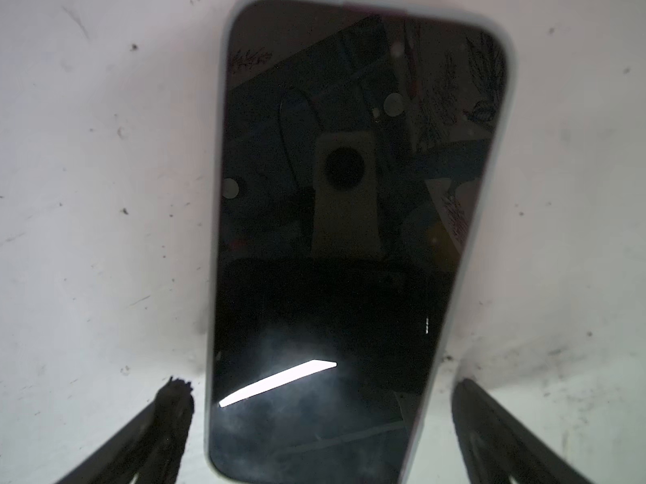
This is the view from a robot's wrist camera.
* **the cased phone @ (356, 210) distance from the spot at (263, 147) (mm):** 32
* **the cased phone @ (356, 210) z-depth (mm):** 80
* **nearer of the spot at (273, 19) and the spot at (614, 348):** spot at (273, 19)
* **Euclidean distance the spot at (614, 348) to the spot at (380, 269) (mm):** 85
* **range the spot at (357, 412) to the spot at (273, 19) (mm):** 113
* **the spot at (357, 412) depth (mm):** 93
